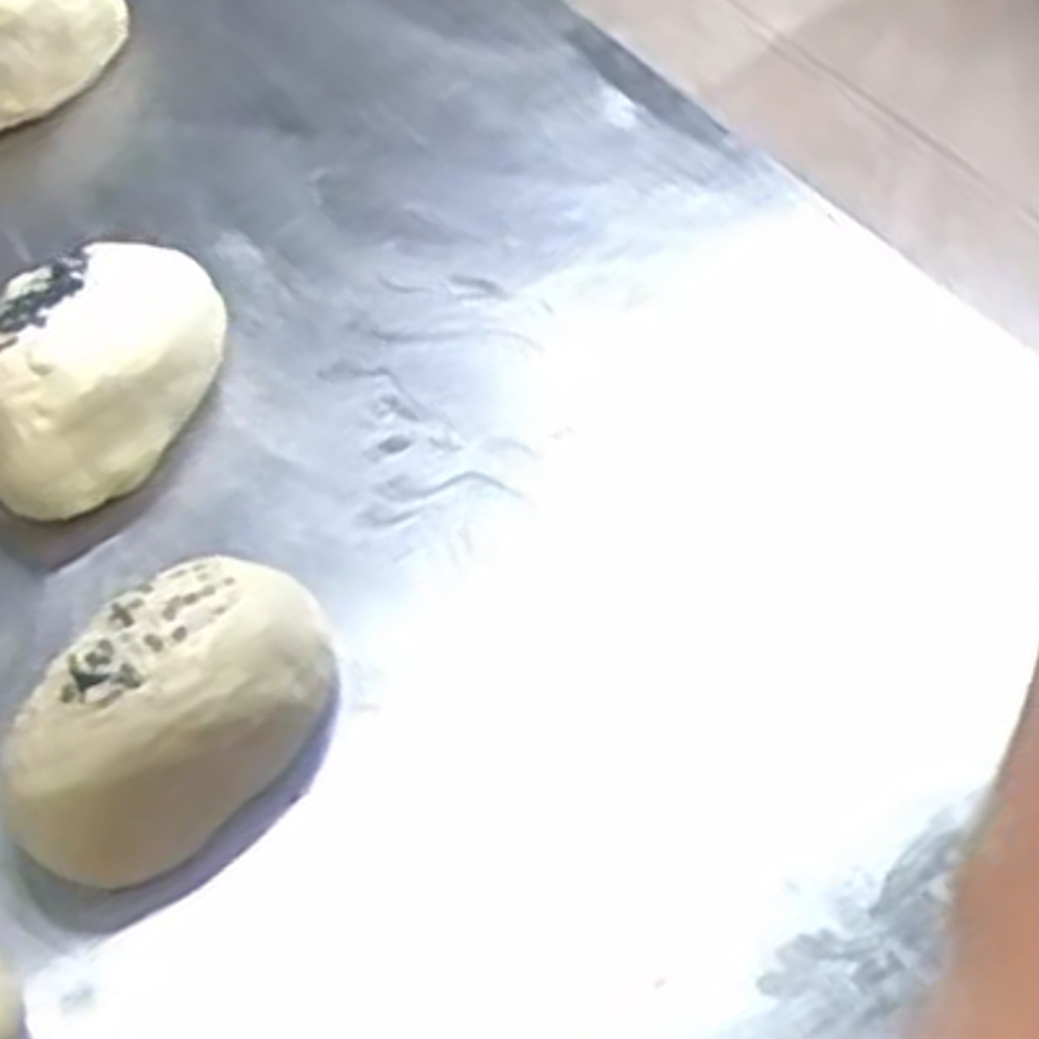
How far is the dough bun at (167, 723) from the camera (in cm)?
45.8
